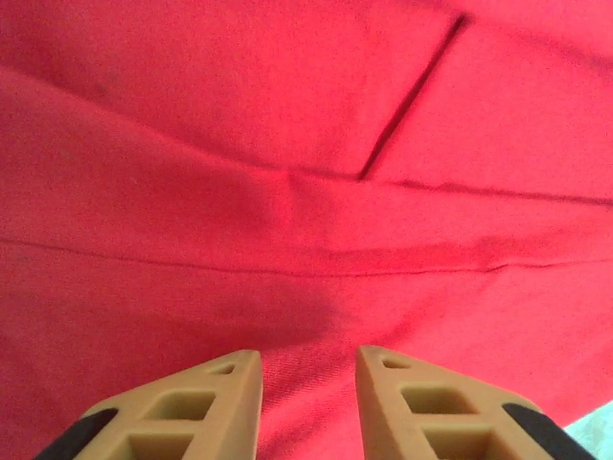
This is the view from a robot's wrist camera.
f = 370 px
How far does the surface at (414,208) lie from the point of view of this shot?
Around 0.113 m
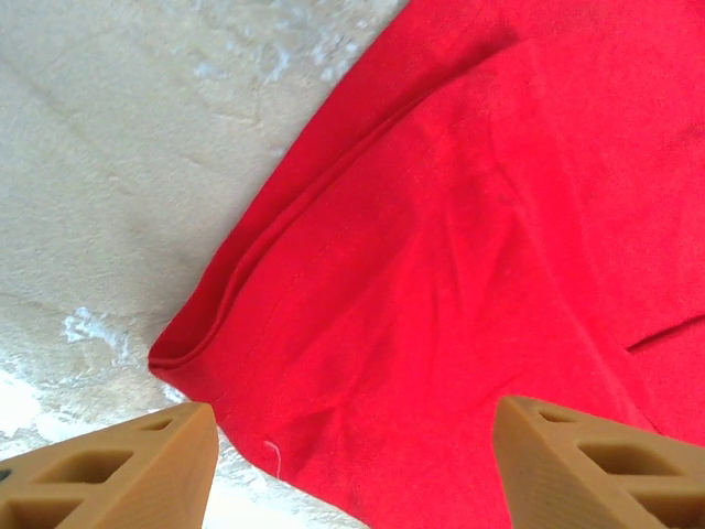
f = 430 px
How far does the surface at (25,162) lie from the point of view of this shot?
Around 0.109 m
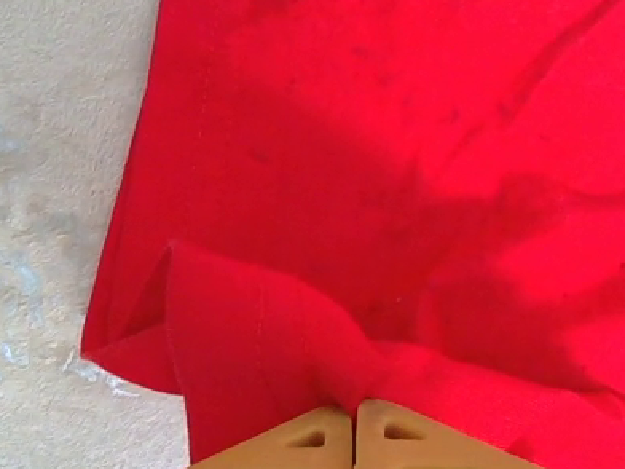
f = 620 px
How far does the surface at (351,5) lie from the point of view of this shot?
Around 0.154 m
